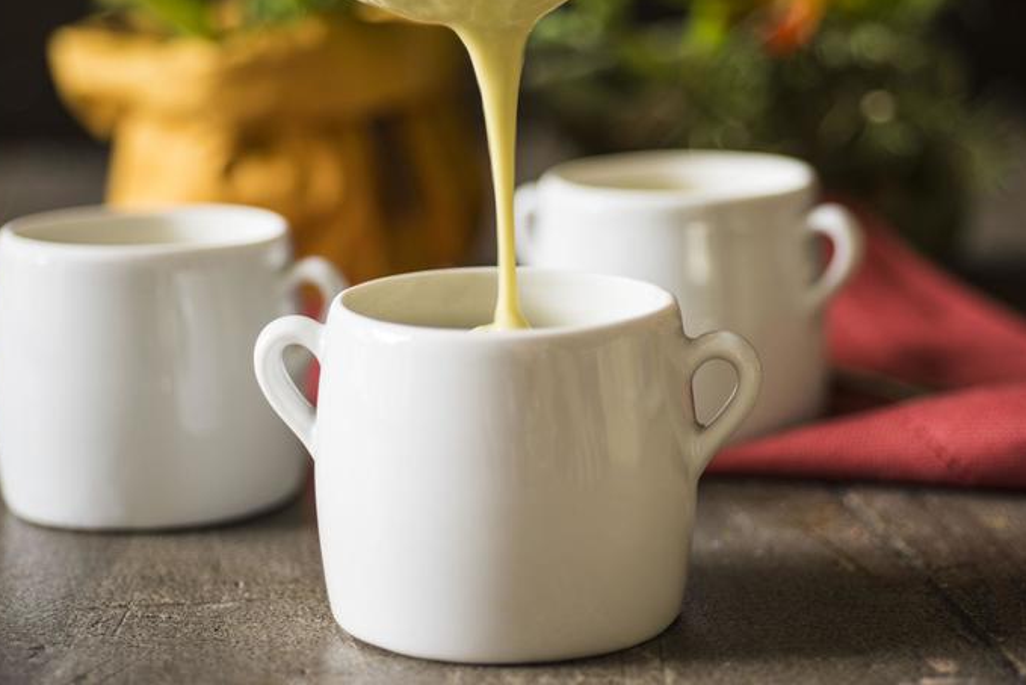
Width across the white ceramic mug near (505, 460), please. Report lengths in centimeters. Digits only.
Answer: 9.0
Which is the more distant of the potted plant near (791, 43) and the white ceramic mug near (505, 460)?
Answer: potted plant
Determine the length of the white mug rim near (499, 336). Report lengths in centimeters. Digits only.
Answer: 8.1
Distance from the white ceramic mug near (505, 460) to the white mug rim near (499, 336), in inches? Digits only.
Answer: 1.1
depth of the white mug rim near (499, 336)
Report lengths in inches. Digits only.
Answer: 26.5
